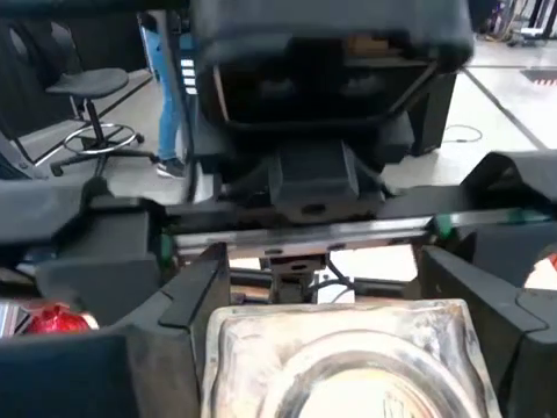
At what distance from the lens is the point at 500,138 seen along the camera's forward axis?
9.108 feet

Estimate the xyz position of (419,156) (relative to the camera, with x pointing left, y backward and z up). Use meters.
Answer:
(-1.000, -2.625, 0.374)

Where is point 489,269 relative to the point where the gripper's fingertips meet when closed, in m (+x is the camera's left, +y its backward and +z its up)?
(-0.052, -0.007, -0.002)

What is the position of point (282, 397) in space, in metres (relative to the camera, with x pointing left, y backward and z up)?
(-0.001, -0.066, -0.033)

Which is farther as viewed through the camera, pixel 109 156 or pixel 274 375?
pixel 109 156

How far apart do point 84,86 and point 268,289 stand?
7.166 feet

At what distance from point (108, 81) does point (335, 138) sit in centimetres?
252.5

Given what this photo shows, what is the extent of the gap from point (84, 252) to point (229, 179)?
0.043 metres

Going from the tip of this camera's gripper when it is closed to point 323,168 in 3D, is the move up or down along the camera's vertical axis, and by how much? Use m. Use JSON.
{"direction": "up", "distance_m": 0.028}

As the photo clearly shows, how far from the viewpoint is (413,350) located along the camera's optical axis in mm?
72

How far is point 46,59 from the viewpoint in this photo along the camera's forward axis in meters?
2.229

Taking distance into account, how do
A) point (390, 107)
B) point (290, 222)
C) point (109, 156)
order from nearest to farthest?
point (390, 107), point (290, 222), point (109, 156)

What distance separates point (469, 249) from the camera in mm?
114

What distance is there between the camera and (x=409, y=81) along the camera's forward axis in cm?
8.3

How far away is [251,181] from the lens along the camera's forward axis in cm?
11.0

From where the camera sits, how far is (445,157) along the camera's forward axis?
2590mm

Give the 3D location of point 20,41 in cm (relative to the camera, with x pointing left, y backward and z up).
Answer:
(145.4, -214.3, 94.6)

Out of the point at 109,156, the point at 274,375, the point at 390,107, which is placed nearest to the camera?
the point at 274,375

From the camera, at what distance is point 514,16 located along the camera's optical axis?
4881mm

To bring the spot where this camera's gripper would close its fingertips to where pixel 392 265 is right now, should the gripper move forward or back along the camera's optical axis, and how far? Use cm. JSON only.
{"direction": "forward", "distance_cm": 47.8}

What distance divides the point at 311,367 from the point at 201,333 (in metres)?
0.022

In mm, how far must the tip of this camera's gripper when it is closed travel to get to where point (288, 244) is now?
18

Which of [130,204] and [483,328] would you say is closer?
[483,328]

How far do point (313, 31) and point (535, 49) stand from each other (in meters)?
5.805

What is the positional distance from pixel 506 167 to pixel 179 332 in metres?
0.107

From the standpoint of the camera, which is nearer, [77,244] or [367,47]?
[367,47]

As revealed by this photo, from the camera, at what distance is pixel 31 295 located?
115 mm
